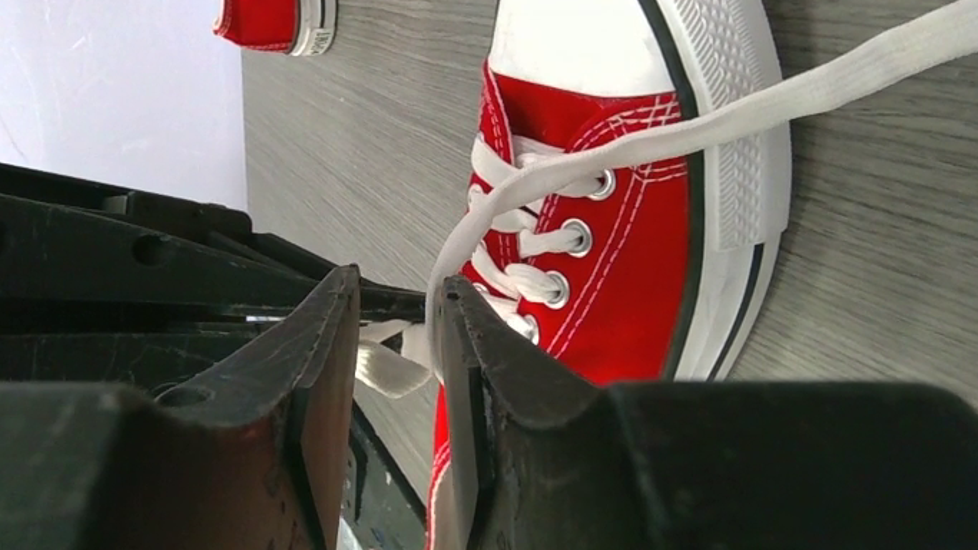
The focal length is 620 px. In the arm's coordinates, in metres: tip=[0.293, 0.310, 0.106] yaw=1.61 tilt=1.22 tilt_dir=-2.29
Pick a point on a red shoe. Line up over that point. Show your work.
Red shoe: pixel (623, 268)
Spot straight below the gripper: (538, 262)
Offset right in the picture ≈ 0.022 m
Offset up in the picture ≈ 0.003 m
Picture right, in the arm's axes = (cos(yaw), sin(yaw)) = (cos(1.61), sin(1.61)) = (-0.039, 0.999)
Picture up, in the arm's axes = (-sin(yaw), cos(yaw)) = (-0.999, -0.039)
Move = offset right * picture right + offset up * picture up = 0.022 * (-0.039, 0.999) + 0.003 * (-0.999, -0.039) = (-0.004, 0.022) m
Target = tip + move = (0.293, 0.310) + (-0.004, 0.022) = (0.289, 0.332) m
Distance to move = sqrt((-0.004)^2 + 0.022^2) = 0.022 m
Lined up already (within 0.02 m)? 0.022 >= 0.02, so no
